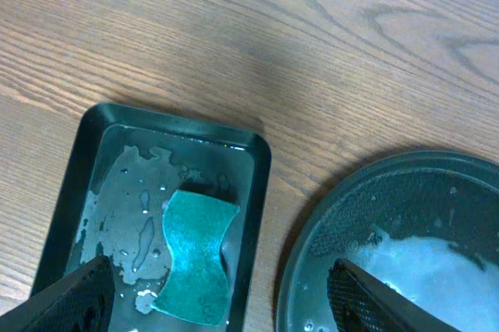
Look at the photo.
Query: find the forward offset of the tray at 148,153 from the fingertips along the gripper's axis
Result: 0.225 m.
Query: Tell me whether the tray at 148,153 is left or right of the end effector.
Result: Left.
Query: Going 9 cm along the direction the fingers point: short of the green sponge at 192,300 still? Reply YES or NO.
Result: YES.
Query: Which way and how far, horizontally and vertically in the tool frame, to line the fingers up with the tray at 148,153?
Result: Left: 0.078 m, then down: 0.058 m.
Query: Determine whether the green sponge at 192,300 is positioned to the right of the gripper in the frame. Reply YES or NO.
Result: NO.
